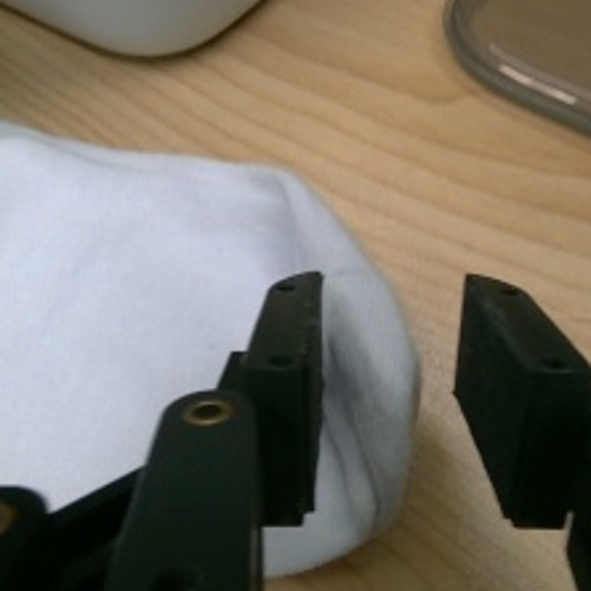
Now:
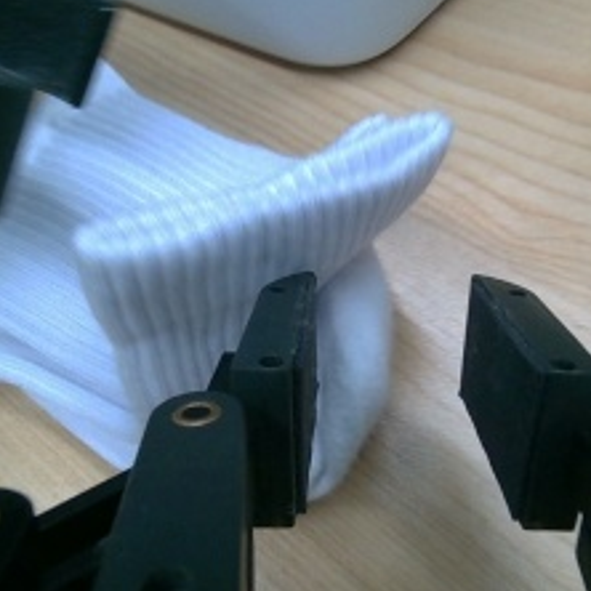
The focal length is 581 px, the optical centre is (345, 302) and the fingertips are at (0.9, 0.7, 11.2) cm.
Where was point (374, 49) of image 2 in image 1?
[196, 37]
